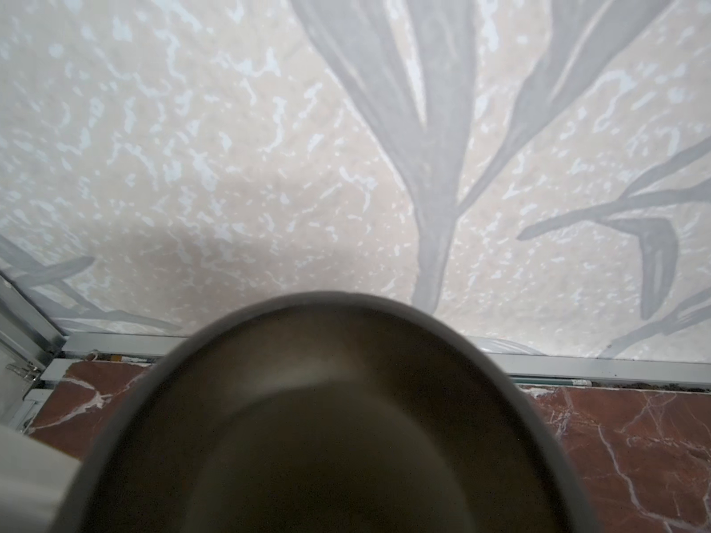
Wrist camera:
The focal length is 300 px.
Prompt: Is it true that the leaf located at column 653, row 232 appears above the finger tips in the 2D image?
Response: Yes.

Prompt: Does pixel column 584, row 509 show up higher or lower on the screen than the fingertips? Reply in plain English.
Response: Pixel column 584, row 509 is lower in the picture.

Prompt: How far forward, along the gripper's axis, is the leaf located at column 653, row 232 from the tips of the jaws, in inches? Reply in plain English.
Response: Counting only the direction the gripper points, the leaf located at column 653, row 232 is ahead of the jaw tips by 5.5 in.

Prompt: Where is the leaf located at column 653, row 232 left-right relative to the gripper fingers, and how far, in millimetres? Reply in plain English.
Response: In the left-right direction, the leaf located at column 653, row 232 is displaced from the claw by 235 mm to the right.

